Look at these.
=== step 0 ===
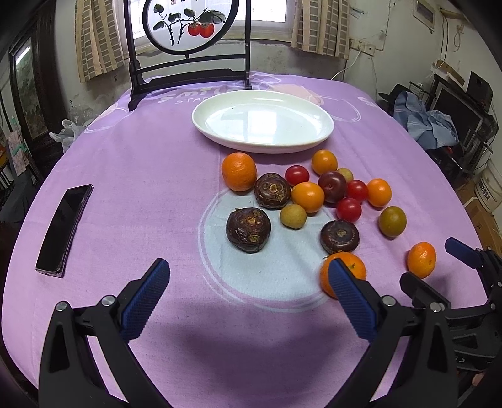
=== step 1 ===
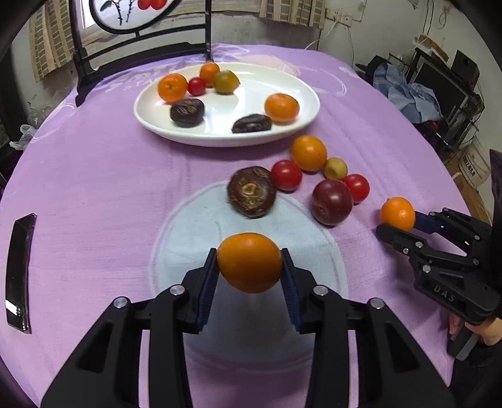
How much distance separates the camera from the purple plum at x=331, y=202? It's 14.3 centimeters away.
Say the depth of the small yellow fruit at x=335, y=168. It's 17.5 centimeters away.
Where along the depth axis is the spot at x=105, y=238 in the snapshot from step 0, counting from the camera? I'd estimate 18.5 centimeters.
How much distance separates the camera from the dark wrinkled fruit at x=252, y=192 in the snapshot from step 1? 15.2 centimeters from the camera.
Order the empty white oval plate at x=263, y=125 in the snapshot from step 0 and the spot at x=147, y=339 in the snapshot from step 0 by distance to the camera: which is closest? The spot at x=147, y=339 in the snapshot from step 0 sits closer.
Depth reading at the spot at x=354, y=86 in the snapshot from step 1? The camera is 33.9 centimeters from the spot at x=354, y=86 in the snapshot from step 1.
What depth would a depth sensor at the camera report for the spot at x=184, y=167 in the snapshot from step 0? Maybe 26.3 centimeters.
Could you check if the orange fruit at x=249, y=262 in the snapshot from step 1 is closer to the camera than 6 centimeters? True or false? false
